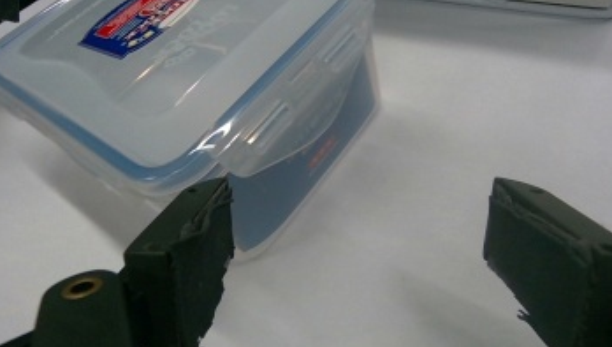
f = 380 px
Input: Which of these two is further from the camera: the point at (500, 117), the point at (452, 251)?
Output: the point at (500, 117)
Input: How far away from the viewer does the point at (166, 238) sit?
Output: ~2.8 inches
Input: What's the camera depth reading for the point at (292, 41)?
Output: ~5.6 inches
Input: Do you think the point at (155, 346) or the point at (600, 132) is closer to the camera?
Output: the point at (155, 346)
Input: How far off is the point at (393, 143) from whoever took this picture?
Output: ~7.4 inches
